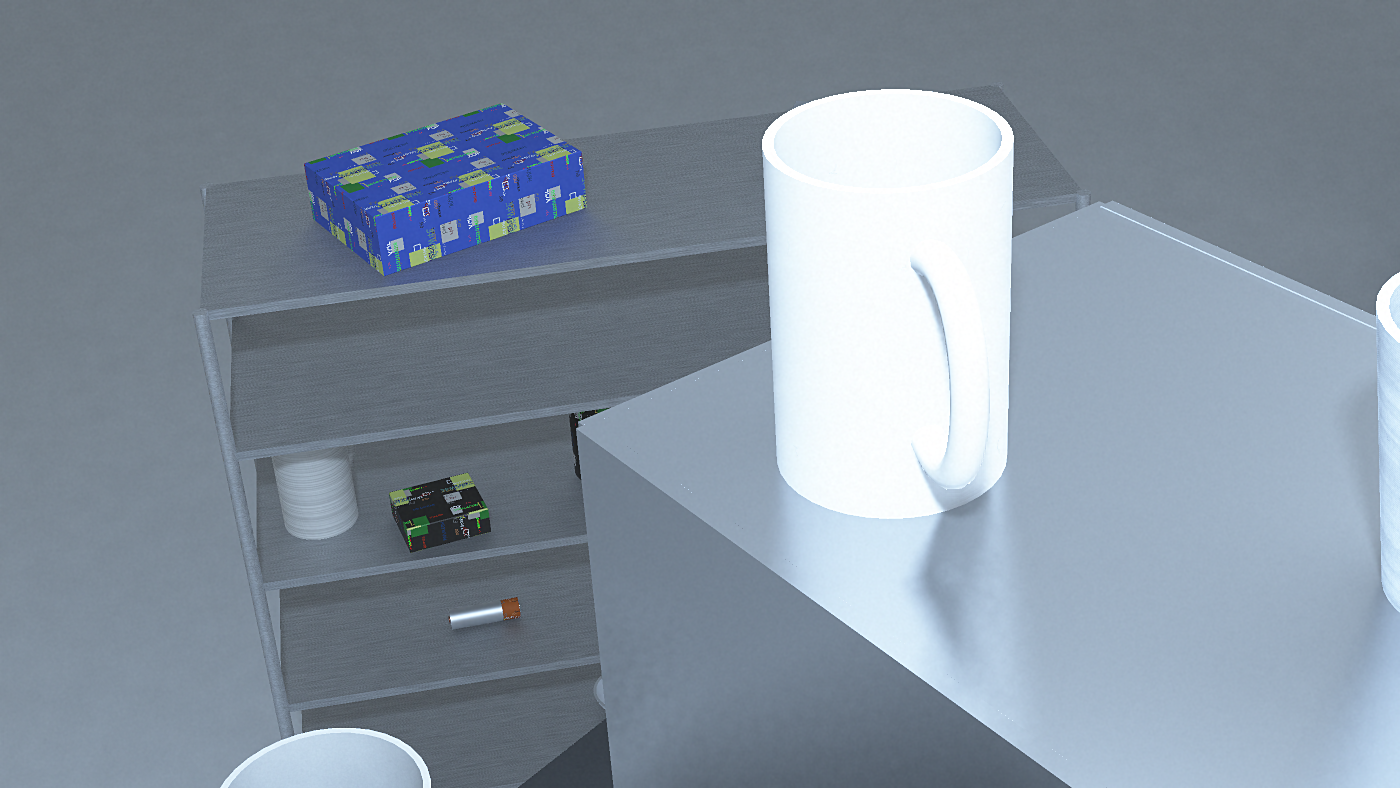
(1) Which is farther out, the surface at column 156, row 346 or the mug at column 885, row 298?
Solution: The surface at column 156, row 346.
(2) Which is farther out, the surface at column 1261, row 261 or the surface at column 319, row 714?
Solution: The surface at column 1261, row 261.
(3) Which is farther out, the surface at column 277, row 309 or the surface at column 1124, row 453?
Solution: The surface at column 277, row 309.
